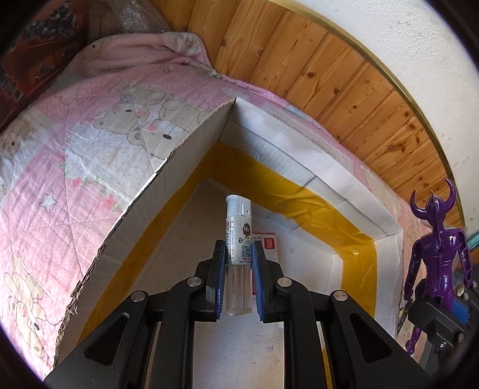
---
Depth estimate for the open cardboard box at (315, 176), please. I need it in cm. 14.7
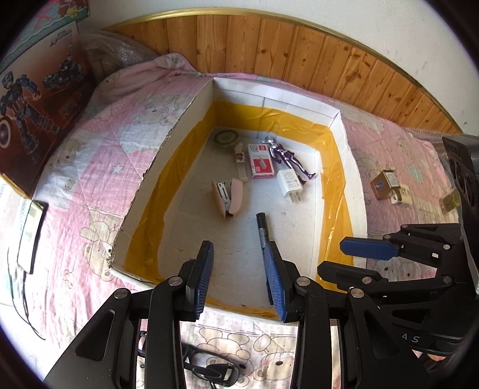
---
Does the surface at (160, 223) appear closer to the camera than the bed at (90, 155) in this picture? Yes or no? yes
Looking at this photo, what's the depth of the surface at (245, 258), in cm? 25.1
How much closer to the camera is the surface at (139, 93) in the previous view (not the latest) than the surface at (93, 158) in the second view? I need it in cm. 5.7
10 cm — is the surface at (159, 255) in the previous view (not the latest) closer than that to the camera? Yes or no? no
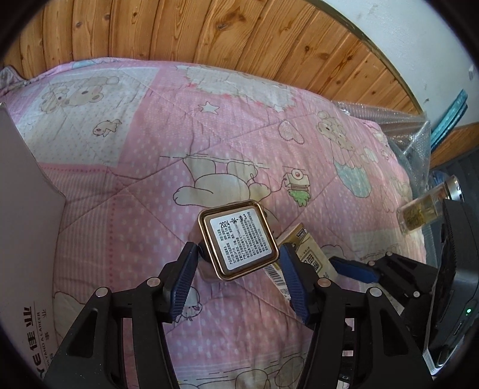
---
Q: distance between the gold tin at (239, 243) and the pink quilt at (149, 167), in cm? 11.8
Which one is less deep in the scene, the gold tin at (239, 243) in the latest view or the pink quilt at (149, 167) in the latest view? gold tin
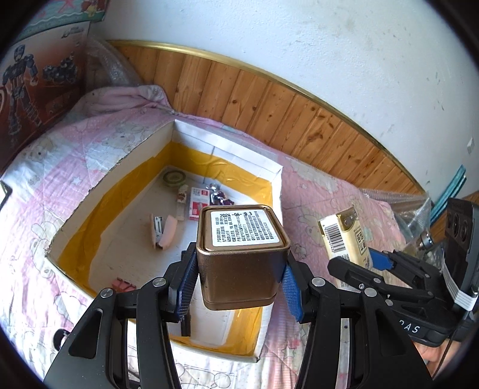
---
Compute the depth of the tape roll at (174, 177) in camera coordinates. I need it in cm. 35.7
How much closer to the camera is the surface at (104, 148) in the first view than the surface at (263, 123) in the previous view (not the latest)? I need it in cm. 6.0
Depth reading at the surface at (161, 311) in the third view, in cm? 6.3
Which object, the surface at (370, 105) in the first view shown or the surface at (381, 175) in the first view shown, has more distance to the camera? surface at (381, 175) in the first view shown
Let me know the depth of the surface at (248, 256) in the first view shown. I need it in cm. 11.5
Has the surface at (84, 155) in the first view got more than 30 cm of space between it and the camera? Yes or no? no
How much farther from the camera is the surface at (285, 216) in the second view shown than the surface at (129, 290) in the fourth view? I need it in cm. 8.5
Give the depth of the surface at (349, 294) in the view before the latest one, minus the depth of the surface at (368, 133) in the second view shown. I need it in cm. -35.9
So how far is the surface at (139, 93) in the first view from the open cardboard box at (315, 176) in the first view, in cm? 31.0
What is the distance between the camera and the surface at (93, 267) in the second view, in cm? 21.6
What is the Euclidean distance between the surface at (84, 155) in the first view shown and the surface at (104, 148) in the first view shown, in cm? 3.2
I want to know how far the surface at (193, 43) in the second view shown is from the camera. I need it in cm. 39.4
